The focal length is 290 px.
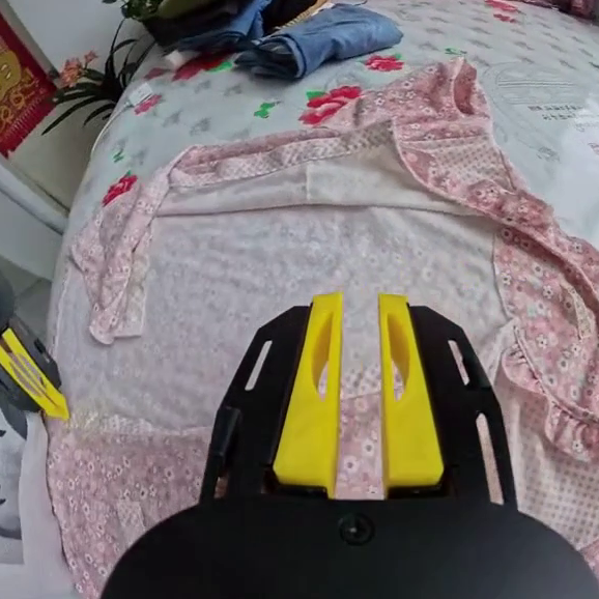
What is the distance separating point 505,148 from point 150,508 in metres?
0.531

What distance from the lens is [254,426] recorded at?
2.77 inches

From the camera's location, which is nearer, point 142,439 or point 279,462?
point 279,462

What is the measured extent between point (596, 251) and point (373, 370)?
23.0 centimetres

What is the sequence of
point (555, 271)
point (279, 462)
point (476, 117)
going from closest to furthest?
1. point (279, 462)
2. point (555, 271)
3. point (476, 117)

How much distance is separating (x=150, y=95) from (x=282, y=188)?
55.6cm

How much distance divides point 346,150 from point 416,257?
13.2 centimetres

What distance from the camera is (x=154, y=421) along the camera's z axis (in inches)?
9.42

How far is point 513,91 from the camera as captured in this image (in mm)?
295

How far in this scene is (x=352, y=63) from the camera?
391 millimetres

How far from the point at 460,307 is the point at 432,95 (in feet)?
0.823

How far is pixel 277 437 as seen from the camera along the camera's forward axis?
0.067 m

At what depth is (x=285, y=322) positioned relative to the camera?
102 mm

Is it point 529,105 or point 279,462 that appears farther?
point 529,105

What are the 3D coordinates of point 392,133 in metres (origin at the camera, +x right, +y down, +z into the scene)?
(0.082, -0.158, 0.238)

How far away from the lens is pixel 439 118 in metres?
0.266

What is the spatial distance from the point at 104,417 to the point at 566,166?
23.42 inches

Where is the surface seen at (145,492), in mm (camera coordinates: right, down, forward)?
(-148, 173, 215)

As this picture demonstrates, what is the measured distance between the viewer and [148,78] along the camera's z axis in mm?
609

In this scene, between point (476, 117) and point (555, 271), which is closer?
point (555, 271)

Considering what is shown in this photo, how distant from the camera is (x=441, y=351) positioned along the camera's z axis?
80 millimetres

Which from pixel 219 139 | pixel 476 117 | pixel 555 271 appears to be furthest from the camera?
pixel 219 139

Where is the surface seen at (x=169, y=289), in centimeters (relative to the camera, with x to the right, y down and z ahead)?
(-13.6, -1.0, 29.0)
